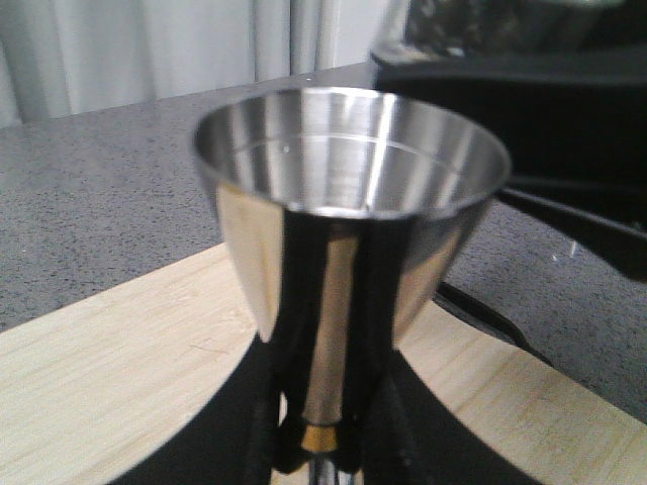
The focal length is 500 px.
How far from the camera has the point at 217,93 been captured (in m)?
0.636

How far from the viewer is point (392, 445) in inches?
2.77

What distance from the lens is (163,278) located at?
0.961ft

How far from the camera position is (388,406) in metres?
0.080

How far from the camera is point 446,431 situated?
0.235 ft

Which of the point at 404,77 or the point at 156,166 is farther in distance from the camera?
the point at 156,166

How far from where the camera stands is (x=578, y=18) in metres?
0.130

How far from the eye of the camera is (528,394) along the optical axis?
23.9 centimetres

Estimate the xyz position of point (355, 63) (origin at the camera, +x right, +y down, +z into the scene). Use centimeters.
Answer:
(5.0, -25.7, 80.7)

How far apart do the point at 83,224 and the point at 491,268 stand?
29.6cm

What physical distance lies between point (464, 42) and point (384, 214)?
0.323 ft

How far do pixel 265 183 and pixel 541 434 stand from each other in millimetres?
190

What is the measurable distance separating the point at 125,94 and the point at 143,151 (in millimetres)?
139

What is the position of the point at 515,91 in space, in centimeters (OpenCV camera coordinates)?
(3.7, -2.5, 9.7)

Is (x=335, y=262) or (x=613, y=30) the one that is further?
(x=613, y=30)

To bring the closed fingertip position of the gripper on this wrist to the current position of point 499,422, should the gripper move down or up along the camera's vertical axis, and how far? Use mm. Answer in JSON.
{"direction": "down", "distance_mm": 56}

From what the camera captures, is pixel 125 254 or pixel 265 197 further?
pixel 125 254

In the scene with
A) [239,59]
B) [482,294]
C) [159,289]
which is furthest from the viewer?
[239,59]

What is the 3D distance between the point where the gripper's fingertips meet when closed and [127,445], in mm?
131

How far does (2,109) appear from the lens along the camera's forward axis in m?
0.493

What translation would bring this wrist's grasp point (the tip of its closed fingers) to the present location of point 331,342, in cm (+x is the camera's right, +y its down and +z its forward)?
(0.1, -1.5, -4.2)

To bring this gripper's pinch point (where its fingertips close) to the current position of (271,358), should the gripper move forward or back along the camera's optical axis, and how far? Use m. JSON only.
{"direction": "back", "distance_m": 0.032}

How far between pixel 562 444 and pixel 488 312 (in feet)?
0.308

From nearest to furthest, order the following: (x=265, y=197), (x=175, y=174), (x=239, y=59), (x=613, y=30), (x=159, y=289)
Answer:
(x=265, y=197) < (x=613, y=30) < (x=159, y=289) < (x=175, y=174) < (x=239, y=59)

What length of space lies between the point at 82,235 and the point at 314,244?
33.6 centimetres

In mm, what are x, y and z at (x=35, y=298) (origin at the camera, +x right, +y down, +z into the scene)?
(-170, 45, 296)

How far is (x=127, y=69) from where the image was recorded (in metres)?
0.569
